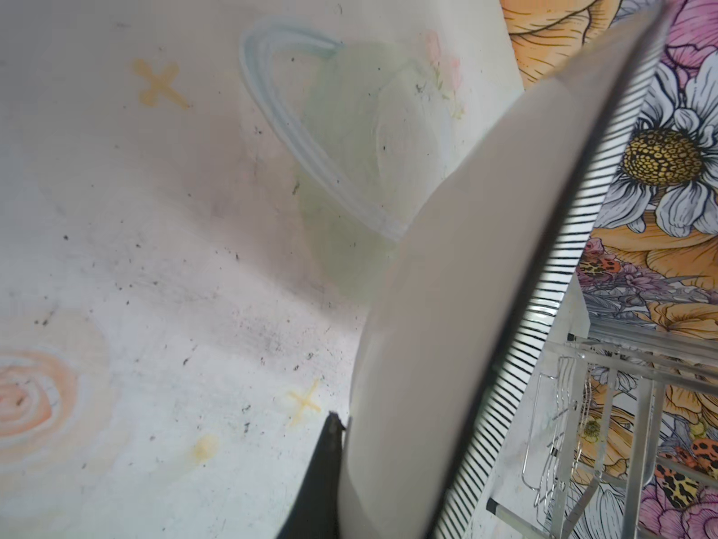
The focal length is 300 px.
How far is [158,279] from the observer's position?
0.468ft

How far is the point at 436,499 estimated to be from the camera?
58 mm

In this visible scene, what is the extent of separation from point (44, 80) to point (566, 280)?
0.582ft

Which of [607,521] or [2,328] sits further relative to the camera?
[607,521]

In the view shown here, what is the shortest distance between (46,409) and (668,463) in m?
0.996

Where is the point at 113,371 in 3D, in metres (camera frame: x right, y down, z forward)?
(-0.109, 0.042, 0.136)

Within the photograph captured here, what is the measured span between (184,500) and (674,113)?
1.869 feet

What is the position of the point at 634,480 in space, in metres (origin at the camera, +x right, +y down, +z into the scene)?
(0.303, 0.216, 0.341)

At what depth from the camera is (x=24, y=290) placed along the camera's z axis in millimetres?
114

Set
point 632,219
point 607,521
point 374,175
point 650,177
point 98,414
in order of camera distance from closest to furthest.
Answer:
point 98,414, point 374,175, point 650,177, point 632,219, point 607,521

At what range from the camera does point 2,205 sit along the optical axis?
108mm

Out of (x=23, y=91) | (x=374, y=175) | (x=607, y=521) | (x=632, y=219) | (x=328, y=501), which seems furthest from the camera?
(x=607, y=521)

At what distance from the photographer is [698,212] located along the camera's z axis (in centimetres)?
43.8

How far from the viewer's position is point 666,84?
329 mm

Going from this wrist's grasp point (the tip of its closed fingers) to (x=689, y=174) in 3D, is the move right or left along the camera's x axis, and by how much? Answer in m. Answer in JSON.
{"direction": "right", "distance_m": 0.440}

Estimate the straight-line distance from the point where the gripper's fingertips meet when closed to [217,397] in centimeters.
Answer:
10.6

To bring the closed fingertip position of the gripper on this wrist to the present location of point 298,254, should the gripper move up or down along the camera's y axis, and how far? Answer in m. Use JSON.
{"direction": "up", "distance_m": 0.057}

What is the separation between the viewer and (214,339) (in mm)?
163

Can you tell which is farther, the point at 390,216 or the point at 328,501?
the point at 390,216

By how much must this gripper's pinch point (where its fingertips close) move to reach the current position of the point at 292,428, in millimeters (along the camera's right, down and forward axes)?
(-43, 50, 108)

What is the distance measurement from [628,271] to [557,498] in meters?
0.450

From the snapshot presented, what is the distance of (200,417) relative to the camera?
6.42 inches

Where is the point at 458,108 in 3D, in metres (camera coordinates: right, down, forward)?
(0.099, -0.149, 0.295)

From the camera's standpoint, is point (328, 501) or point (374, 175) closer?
point (328, 501)

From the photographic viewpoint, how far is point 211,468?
171 millimetres

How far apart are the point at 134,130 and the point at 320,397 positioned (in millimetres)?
180

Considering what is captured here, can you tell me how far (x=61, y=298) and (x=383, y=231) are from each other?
0.187 m
